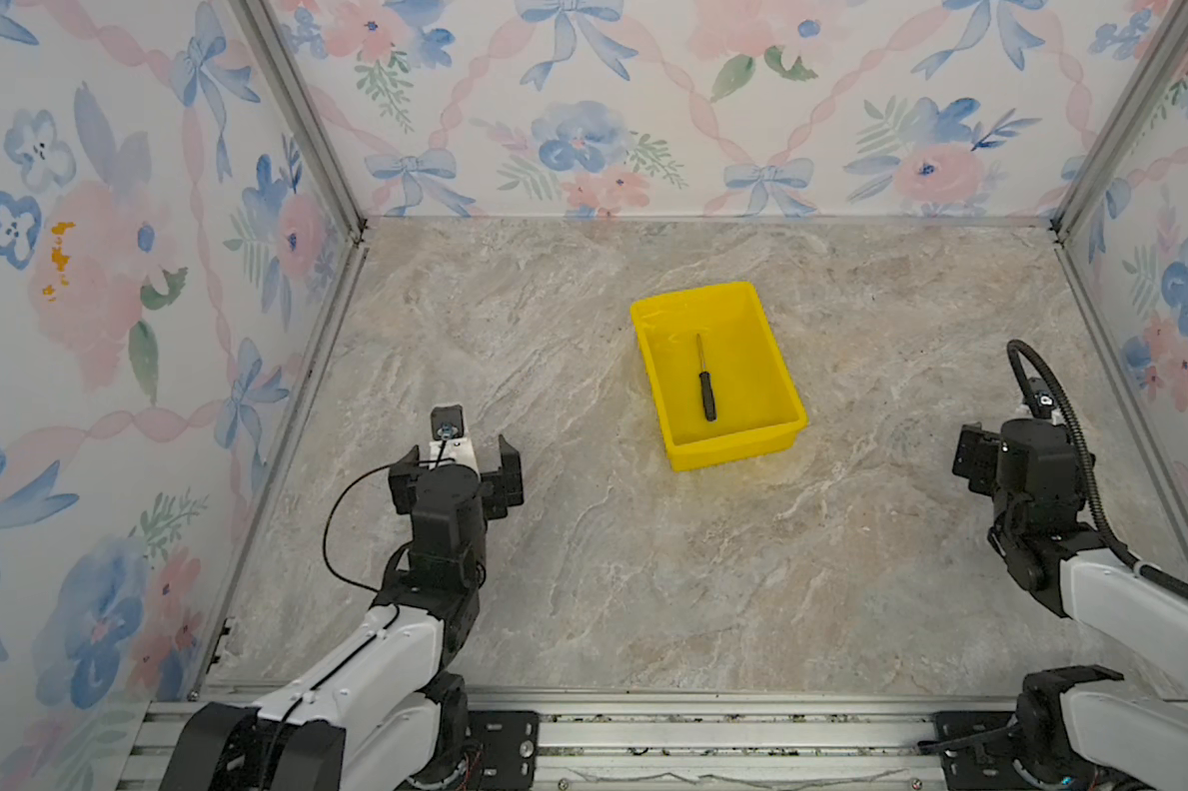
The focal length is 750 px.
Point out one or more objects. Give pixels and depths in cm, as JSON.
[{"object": "black screwdriver", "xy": [705, 377], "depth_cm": 102.6}, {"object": "yellow plastic bin", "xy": [760, 409], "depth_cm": 98.8}]
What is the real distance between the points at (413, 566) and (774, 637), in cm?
40.4
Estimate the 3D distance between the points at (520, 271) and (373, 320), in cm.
22.7
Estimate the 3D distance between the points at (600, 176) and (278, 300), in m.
0.508
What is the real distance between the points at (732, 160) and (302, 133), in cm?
63.8
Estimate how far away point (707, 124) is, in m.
1.116
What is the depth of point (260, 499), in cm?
98.1
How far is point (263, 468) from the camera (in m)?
1.008
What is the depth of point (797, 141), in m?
1.145
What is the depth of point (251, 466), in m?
0.984
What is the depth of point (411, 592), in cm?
66.6
